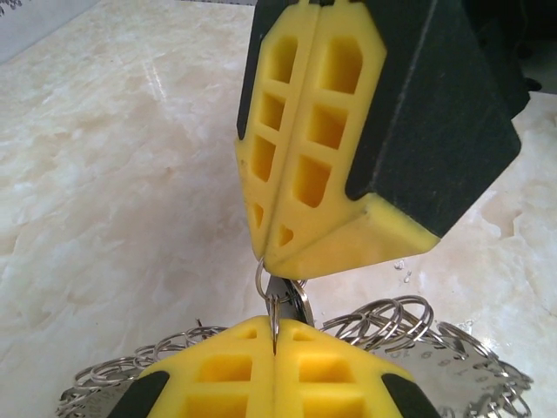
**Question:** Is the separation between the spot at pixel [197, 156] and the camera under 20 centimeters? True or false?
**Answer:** false

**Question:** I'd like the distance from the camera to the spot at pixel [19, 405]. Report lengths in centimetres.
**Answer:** 20.4

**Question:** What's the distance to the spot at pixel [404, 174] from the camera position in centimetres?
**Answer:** 6.1

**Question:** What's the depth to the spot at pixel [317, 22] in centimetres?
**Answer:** 7.0

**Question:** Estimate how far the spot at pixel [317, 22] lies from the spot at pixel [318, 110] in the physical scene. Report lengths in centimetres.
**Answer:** 1.8

